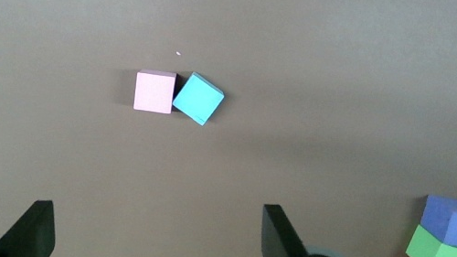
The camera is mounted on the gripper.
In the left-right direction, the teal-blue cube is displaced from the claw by 1.5 in to the right.
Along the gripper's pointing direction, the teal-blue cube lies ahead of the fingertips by 15.6 in.
